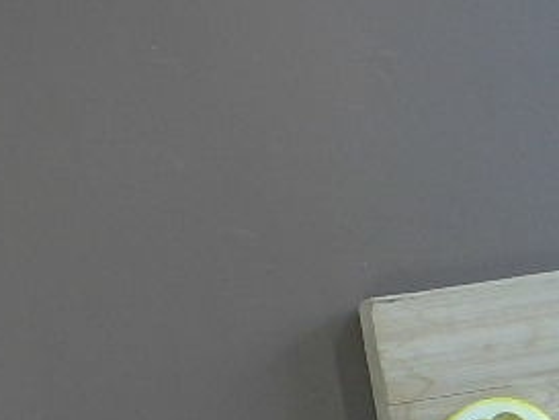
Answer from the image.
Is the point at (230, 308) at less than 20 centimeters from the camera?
Nope.
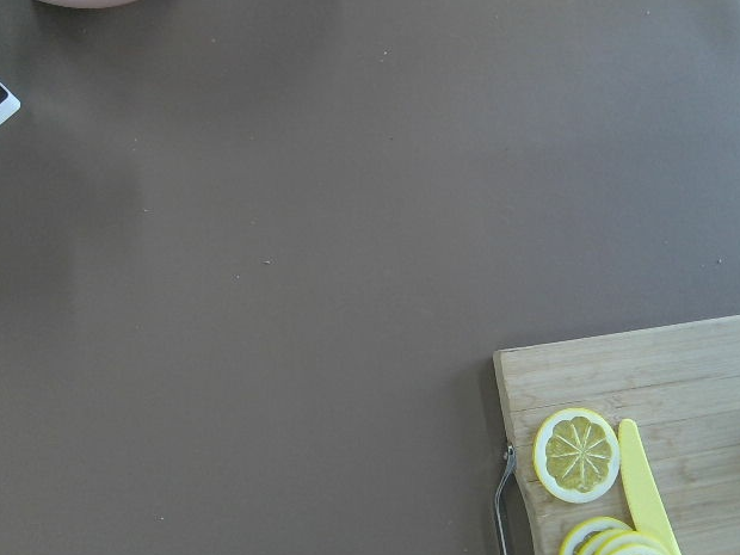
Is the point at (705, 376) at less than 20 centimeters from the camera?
Nope.
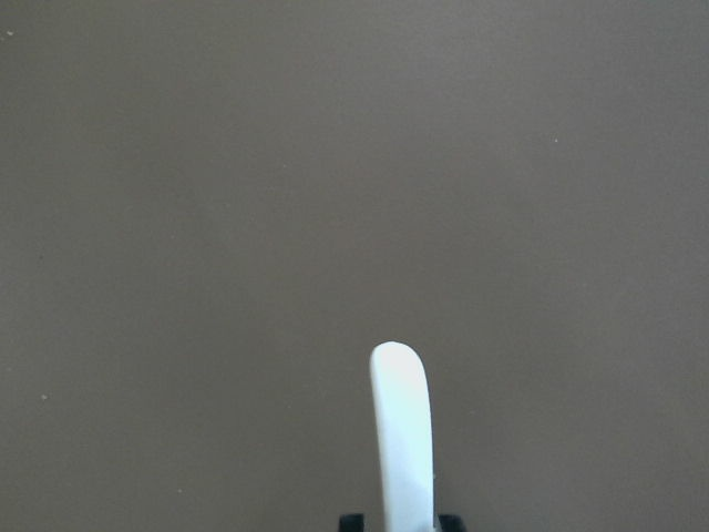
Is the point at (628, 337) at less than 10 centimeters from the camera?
Nope.
